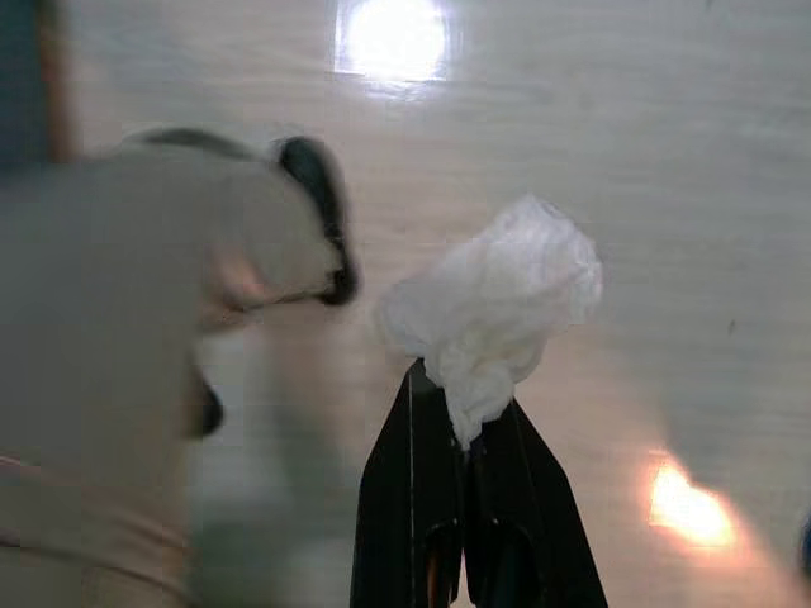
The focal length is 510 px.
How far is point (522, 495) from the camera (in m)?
0.07
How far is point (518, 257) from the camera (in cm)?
9.3
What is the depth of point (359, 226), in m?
0.57
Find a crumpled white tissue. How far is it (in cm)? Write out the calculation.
Pixel: (494, 305)
Edges: (456, 247), (539, 361)
Apparent size = sqrt((539 - 456)^2 + (361 - 247)^2) = 141 px
Physical size: about 2.6 cm
Distance from the camera = focal length * physical size / apparent size = 510 * 2.6 / 141 = 9.4 cm
